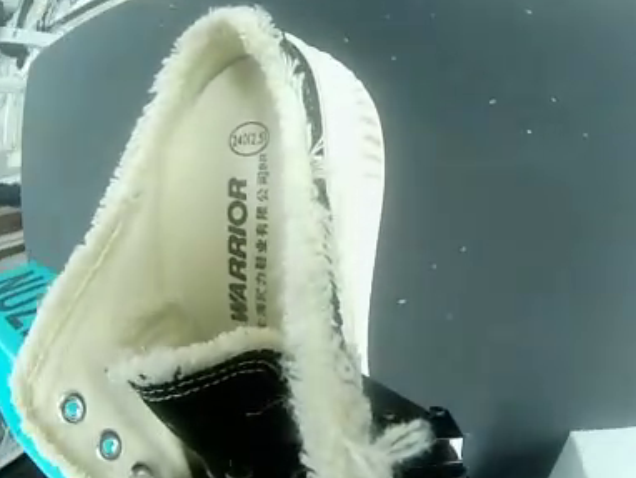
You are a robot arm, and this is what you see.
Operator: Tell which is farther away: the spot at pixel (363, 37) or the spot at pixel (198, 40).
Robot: the spot at pixel (363, 37)
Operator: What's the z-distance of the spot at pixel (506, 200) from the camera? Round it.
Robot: 21 cm
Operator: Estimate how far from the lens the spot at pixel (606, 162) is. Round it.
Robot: 18 cm
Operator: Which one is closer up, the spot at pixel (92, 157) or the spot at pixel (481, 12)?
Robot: the spot at pixel (481, 12)
